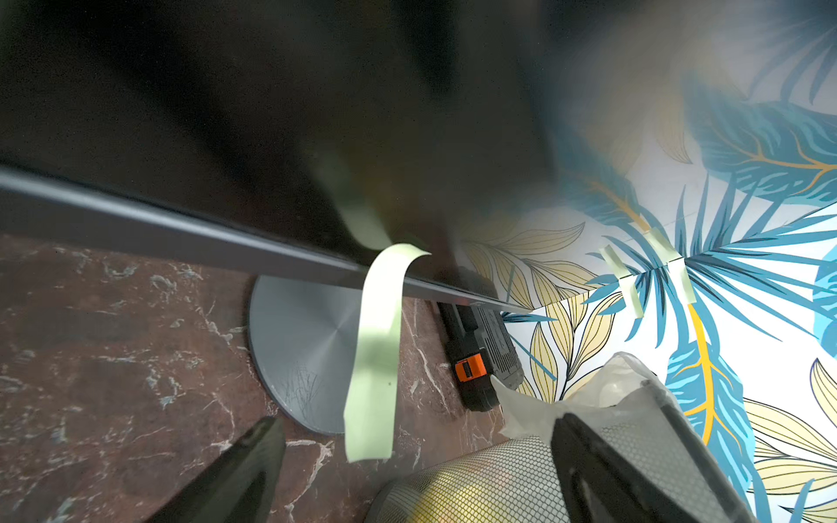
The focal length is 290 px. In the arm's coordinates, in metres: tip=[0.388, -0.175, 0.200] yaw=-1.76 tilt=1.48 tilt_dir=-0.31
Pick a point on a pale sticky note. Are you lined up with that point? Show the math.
Pale sticky note: at (373, 385)
Going straight down, the gripper lands at: (392, 435)
Offset right in the picture: about -0.016 m
Offset up in the picture: about 0.008 m
Picture right, in the arm's axes = (cos(yaw), sin(yaw)) = (cos(-1.76), sin(-1.76)) = (-0.188, -0.982)
Picture up, in the arm's axes = (-sin(yaw), cos(yaw)) = (0.982, -0.188)
Move = offset right * picture right + offset up * picture up = -0.016 * (-0.188, -0.982) + 0.008 * (0.982, -0.188) = (0.011, 0.014) m
New position = tip + move = (0.388, -0.175) + (0.011, 0.014) = (0.399, -0.161) m
Length of the move = sqrt(0.011^2 + 0.014^2) = 0.018 m
Lined up (within 0.02 m)? 0.018 < 0.02, so yes
